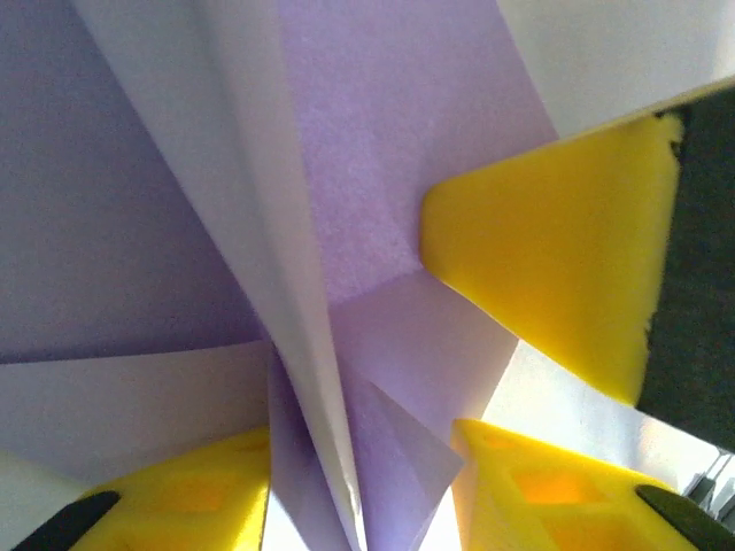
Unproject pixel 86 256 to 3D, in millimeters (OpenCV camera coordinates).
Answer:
(-44, -3, 70)

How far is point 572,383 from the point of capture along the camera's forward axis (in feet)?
0.632

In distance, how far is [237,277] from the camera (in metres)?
0.086

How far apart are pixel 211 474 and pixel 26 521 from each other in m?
0.032

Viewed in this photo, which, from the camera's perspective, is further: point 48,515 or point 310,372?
point 310,372

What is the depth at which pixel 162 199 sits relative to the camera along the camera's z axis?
0.245ft

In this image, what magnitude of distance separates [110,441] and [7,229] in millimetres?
38

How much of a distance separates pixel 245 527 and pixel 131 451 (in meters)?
0.035

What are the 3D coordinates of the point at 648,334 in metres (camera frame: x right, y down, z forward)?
(0.034, 0.007, 0.054)

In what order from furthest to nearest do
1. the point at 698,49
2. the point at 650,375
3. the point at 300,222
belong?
the point at 698,49 → the point at 300,222 → the point at 650,375

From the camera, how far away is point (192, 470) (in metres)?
0.071

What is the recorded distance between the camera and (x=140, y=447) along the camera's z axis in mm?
81

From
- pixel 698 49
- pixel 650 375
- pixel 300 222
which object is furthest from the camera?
pixel 698 49

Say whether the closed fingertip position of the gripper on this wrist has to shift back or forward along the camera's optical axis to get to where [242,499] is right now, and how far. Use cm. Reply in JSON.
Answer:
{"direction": "back", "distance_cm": 3.2}

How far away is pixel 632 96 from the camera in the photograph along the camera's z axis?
0.563ft

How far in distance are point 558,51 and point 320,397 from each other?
0.122 metres

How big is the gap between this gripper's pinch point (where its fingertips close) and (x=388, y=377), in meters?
0.028

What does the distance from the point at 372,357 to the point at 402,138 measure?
0.177ft

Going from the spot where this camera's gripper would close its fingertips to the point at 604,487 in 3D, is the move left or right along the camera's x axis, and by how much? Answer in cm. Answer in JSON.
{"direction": "right", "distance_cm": 3.2}

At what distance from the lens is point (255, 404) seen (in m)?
0.094

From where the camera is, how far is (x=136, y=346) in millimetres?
77

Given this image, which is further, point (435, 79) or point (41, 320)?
point (435, 79)

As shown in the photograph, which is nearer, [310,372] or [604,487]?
[604,487]

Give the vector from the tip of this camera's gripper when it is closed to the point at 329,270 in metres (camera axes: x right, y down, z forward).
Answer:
(-0.010, -0.036, 0.006)

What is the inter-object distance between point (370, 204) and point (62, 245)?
0.195ft

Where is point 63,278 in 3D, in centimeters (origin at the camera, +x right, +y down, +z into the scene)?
(-4.7, 0.1, 6.8)

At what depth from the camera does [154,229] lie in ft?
0.246
